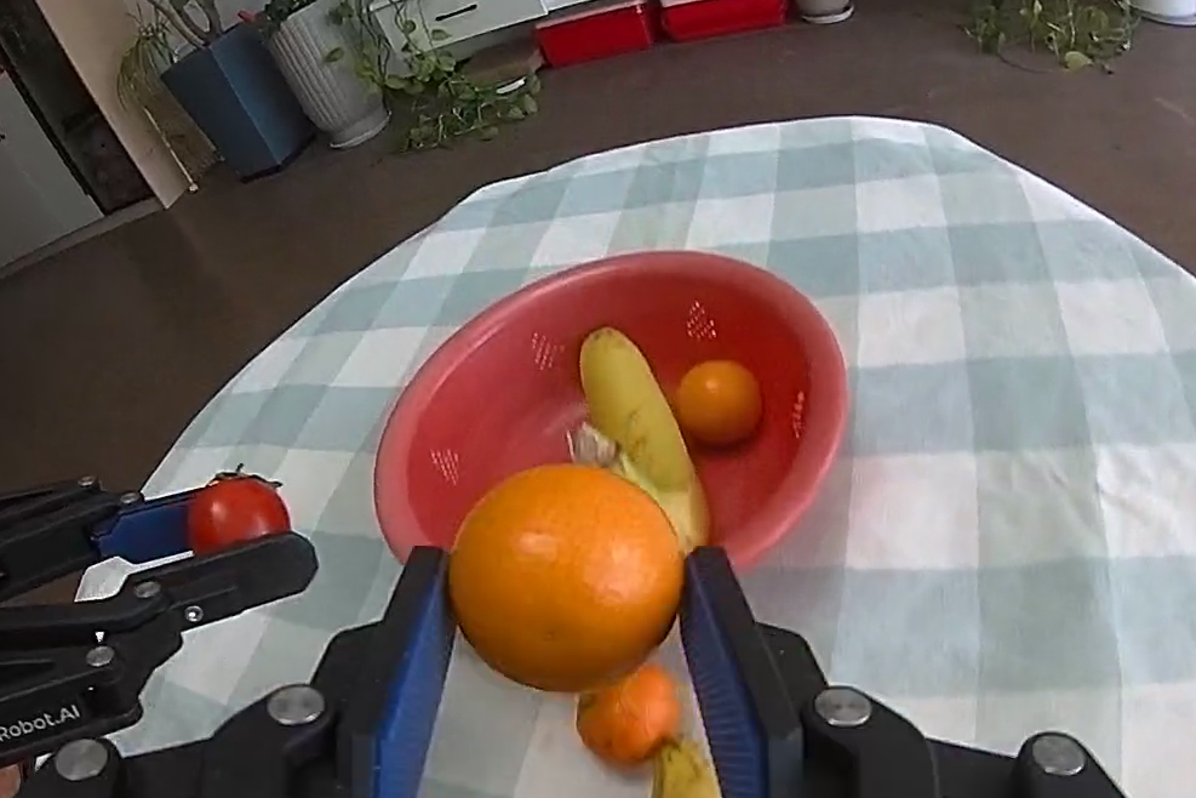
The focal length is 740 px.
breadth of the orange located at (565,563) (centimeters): 3.6
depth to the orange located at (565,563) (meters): 0.103
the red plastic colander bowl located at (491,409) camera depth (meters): 0.358
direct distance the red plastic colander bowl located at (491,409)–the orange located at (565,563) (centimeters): 25.8
